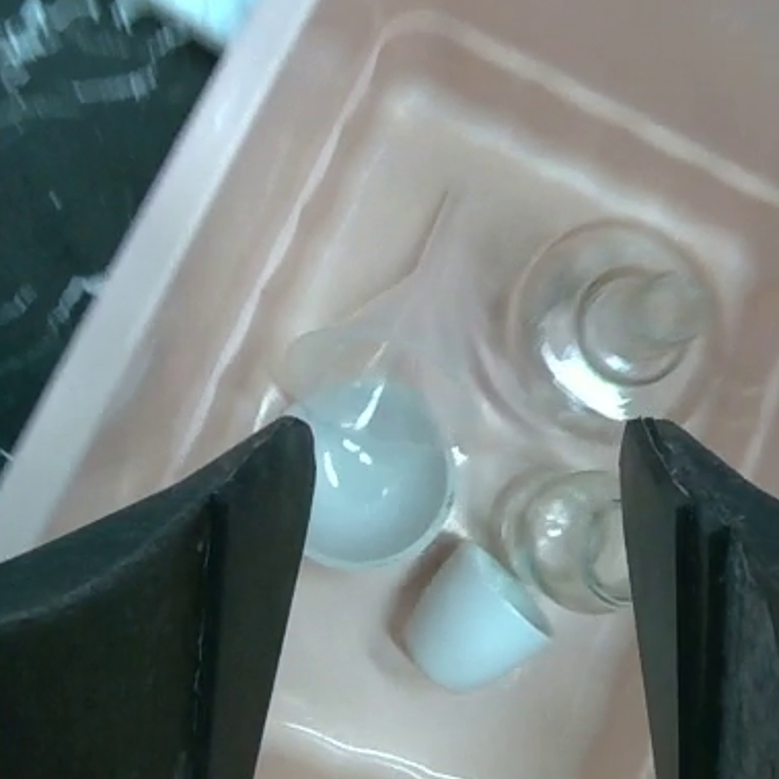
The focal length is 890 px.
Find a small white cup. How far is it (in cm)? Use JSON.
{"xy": [479, 629], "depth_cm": 30.1}
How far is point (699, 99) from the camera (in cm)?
30.3
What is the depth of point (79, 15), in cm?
33.8
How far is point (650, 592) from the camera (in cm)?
12.1
